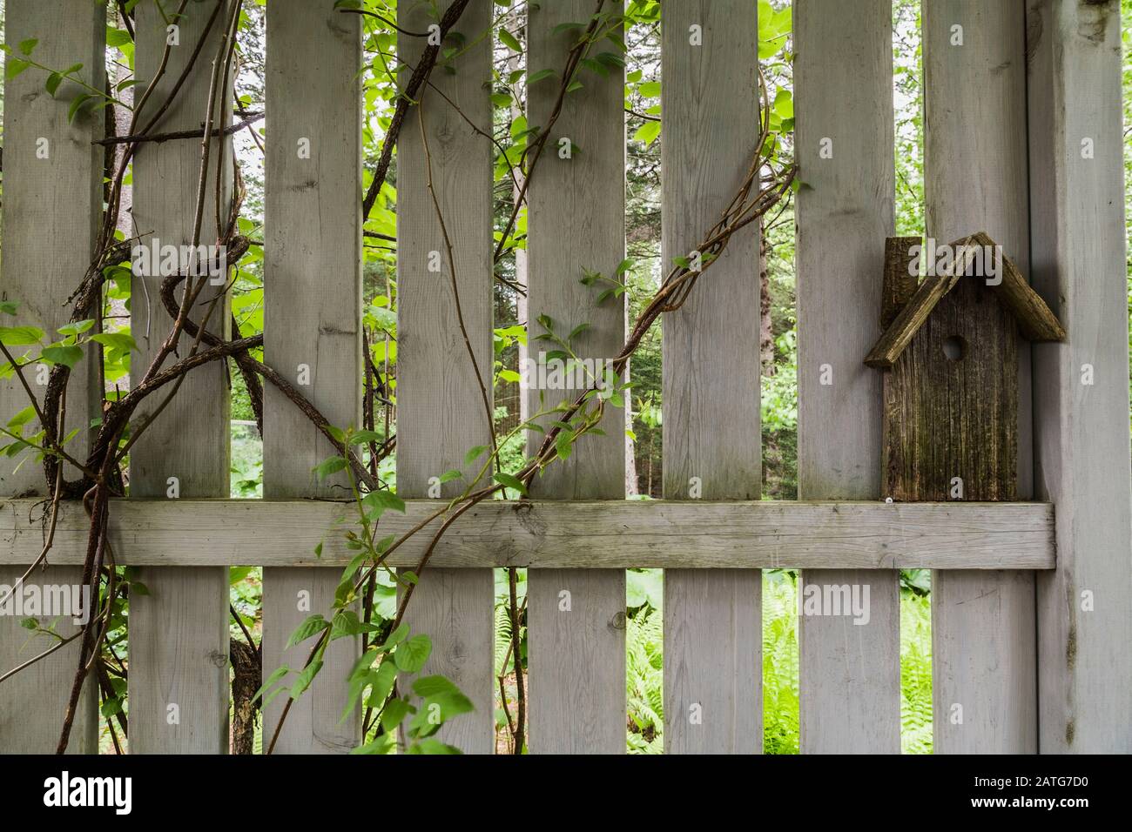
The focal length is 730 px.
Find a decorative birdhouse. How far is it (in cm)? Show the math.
Pixel: (953, 368)
Edge pixels: (946, 499), (962, 239)
Size in the image = √((962 − 946)² + (499 − 239)²) = 260 px
Actual size ≈ 33.8 cm
Depth = focal length × actual size / size in the image = 730 × 33.8 / 260 = 94.9 cm
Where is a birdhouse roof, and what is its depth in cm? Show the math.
Pixel: (939, 288)
Edge pixels: (865, 358), (1033, 290)
Size in the image = √((1033 − 865)² + (358 − 290)²) = 181 px
Actual size ≈ 22.8 cm
Depth = focal length × actual size / size in the image = 730 × 22.8 / 181 = 92.0 cm
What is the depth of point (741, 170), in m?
0.972
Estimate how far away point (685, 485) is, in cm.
95.8
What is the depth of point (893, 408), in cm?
94.2
